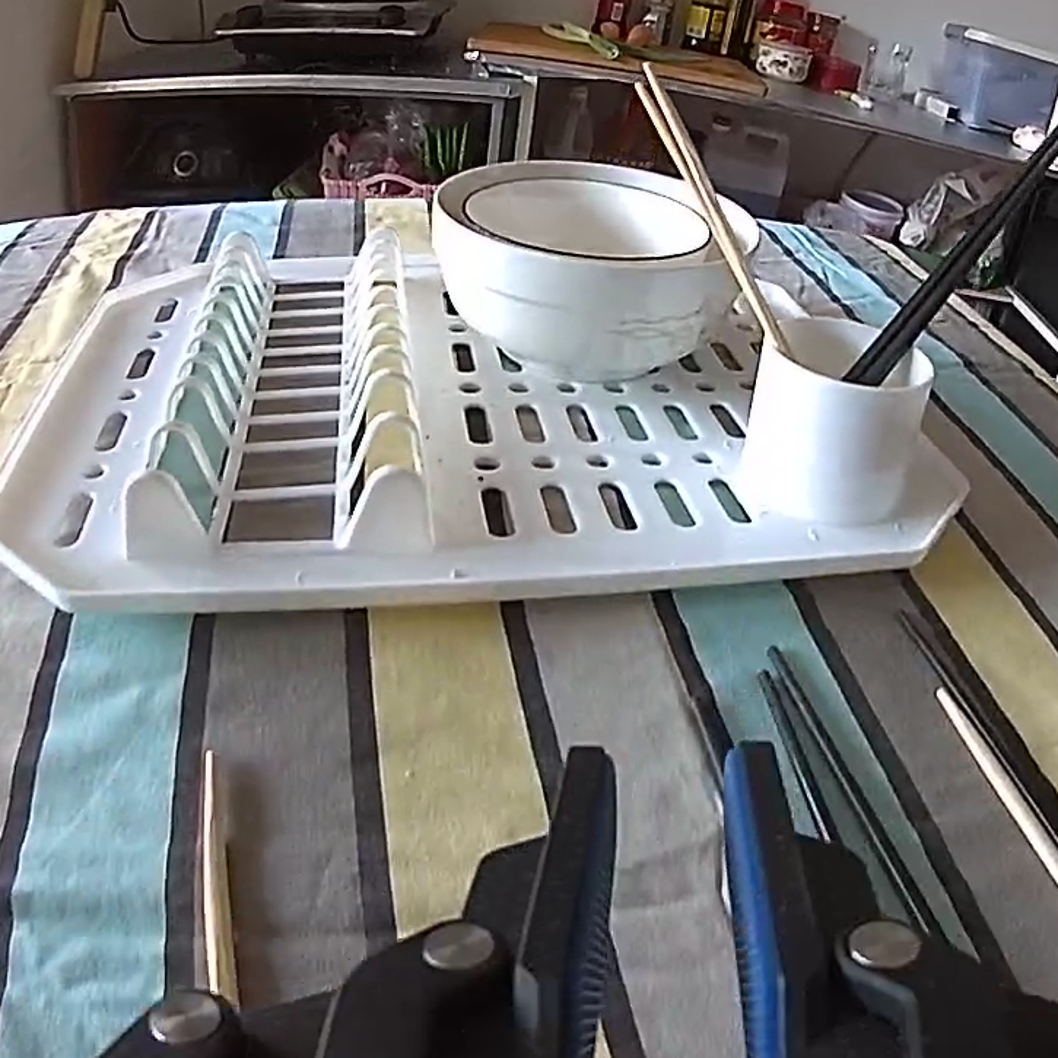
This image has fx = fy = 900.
If the two vertical halves of the frame changed places, would the white cup be found to the left of the centre line?

Yes.

Suppose the image is mirrored across its horizontal midline. Is the white cup then left or right of centre?

Right.

A mislabeled point sits on the black chopstick at (876, 362) although it was supposed to mark the wooden chopstick at (689, 158). Is the mistake an offset to the right or left?

Right.

